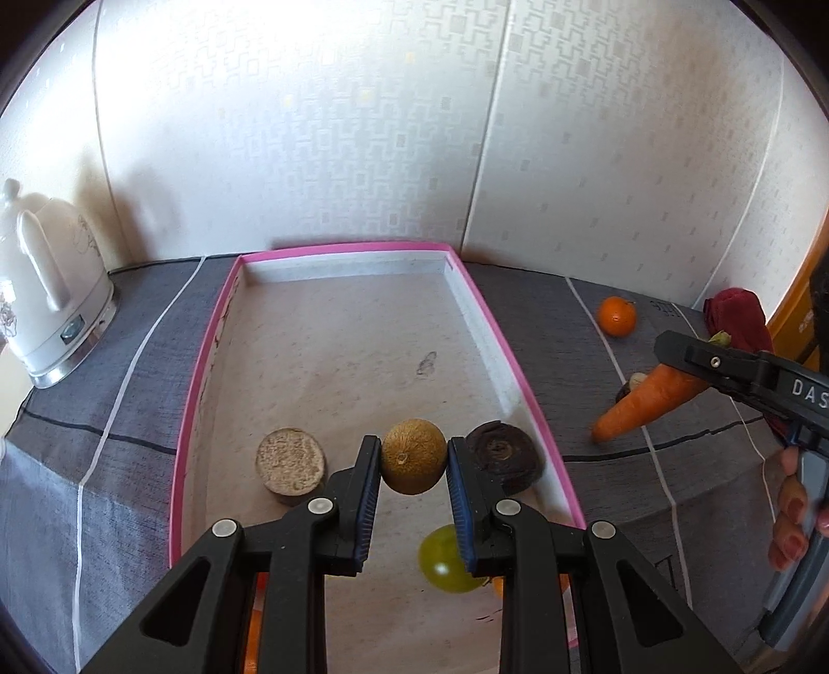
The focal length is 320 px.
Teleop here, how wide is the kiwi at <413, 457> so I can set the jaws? 0.024 meters.
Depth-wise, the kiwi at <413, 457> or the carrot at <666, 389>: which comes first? The kiwi.
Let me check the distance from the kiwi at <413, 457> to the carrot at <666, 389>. 0.137 meters.
